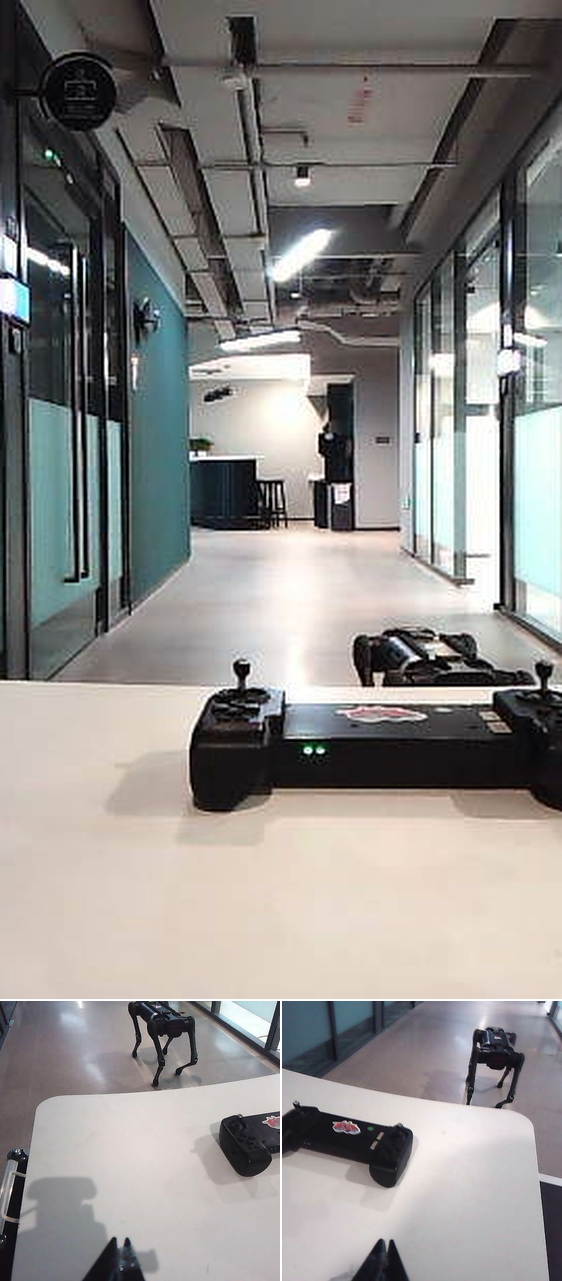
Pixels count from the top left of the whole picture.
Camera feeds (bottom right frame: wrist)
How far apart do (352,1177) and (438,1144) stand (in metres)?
0.154

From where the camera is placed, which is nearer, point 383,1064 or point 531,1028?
point 383,1064

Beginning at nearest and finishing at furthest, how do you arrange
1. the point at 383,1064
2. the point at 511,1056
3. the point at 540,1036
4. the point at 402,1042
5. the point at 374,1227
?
the point at 374,1227 → the point at 511,1056 → the point at 383,1064 → the point at 402,1042 → the point at 540,1036

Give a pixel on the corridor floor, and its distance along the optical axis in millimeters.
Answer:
(431, 1053), 2791 millimeters

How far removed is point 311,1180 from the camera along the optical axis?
0.364m

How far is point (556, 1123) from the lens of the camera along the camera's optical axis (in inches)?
73.04

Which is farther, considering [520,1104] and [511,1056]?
[520,1104]

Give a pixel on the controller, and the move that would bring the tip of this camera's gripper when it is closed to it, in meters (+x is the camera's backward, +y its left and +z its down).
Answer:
[337, 1139], offset (-0.299, 0.114, -0.038)

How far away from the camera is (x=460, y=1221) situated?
0.330 metres

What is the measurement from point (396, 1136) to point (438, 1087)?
1.836m

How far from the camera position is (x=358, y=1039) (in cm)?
270.2

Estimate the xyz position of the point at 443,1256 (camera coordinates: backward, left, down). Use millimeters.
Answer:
(-292, -24, 126)

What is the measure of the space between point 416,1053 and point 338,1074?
35.83 inches

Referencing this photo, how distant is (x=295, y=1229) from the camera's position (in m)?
0.302

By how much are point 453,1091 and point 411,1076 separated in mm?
428

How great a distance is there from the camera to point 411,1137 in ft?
1.325

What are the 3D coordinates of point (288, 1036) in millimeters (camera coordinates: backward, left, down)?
(-1717, 882, -690)

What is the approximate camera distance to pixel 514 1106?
6.570 feet

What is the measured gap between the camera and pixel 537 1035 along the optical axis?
350.2 cm
